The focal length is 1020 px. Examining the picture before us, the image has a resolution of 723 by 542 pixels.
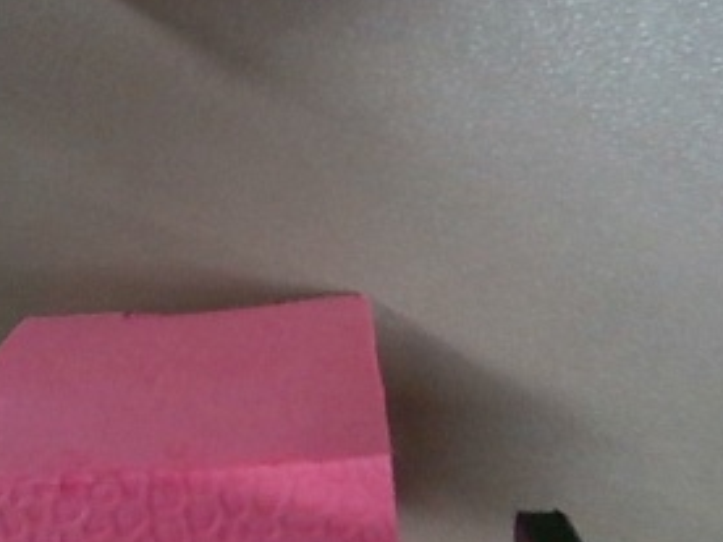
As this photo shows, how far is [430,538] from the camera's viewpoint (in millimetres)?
186

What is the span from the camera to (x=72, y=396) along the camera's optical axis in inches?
5.42

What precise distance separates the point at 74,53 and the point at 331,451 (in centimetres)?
8.2

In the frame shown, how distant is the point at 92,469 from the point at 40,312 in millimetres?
64

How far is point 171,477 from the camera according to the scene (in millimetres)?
114

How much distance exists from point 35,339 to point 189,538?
6.0 centimetres

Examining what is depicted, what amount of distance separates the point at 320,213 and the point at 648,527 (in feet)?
0.262

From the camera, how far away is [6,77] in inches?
6.30

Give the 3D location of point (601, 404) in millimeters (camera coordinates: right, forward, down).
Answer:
(40, 179, 22)

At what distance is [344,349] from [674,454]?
0.224 ft

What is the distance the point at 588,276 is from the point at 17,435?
0.310 ft

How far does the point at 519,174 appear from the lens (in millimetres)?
166

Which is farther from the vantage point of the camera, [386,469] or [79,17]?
[79,17]

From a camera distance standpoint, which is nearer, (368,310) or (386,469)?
(386,469)

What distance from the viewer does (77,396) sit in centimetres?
13.7

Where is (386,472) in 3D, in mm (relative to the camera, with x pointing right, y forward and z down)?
(2, 114, 22)

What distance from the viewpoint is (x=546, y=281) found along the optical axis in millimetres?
172

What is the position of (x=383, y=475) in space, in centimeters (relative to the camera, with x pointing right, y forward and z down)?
(0.2, 11.4, 2.2)

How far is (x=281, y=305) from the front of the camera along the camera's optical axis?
0.560 ft

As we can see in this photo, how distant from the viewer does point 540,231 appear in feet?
0.556

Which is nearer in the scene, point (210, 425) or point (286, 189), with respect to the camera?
point (210, 425)
